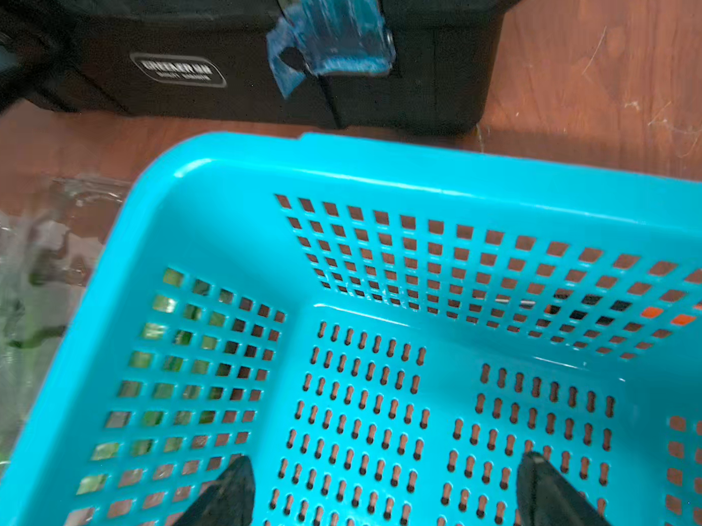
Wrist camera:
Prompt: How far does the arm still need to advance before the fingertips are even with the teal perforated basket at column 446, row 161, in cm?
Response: Approx. 4.9 centimeters

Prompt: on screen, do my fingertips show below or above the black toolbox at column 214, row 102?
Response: Below

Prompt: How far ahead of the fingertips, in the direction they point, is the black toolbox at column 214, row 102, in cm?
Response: Approx. 20.6 centimeters

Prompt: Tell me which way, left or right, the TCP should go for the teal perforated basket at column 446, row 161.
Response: Right

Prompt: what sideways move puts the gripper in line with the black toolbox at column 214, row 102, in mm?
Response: 130 millimeters to the left

